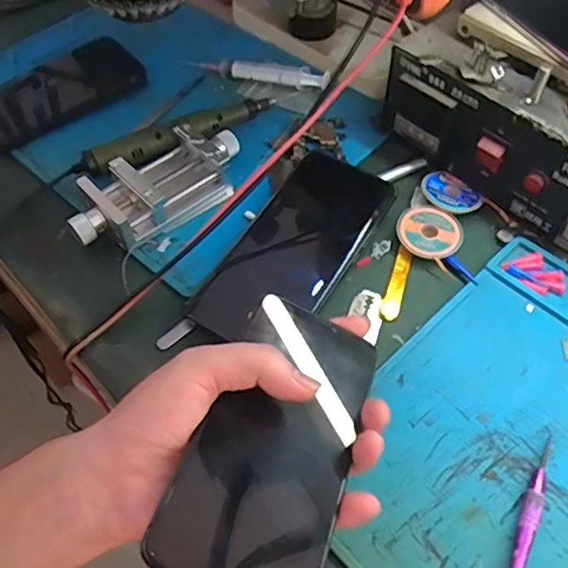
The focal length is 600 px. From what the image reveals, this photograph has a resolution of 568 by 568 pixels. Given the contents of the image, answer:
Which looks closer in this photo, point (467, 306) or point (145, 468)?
point (145, 468)

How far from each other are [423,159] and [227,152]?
154 millimetres

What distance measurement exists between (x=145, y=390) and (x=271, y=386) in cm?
5.9

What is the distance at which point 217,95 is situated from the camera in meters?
0.540

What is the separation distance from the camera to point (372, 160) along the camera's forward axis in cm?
48.8

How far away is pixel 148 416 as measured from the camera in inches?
10.67

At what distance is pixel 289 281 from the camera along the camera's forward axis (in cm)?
50.5

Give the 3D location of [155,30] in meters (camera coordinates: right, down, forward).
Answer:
(-0.118, -0.233, 0.548)

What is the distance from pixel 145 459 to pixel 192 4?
17.93 inches

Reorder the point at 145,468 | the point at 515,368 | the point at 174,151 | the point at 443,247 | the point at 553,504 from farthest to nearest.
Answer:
the point at 174,151
the point at 443,247
the point at 515,368
the point at 553,504
the point at 145,468

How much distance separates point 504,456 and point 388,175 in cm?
22.2

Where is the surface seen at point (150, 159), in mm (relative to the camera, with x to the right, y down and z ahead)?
(-102, -95, 459)

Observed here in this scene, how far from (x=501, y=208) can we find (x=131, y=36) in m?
0.373

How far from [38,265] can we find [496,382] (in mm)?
327

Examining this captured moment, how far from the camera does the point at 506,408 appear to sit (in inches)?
13.83

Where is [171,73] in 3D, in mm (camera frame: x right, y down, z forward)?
(-104, -194, 550)

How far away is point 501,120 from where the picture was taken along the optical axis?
0.393 meters

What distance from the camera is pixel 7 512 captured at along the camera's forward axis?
0.290m

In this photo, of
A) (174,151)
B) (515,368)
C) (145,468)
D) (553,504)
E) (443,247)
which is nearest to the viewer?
(145,468)

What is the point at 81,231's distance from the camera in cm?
41.4

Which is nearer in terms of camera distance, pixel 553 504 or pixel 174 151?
pixel 553 504

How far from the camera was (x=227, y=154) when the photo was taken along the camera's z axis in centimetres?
45.9

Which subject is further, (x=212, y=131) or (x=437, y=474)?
(x=212, y=131)
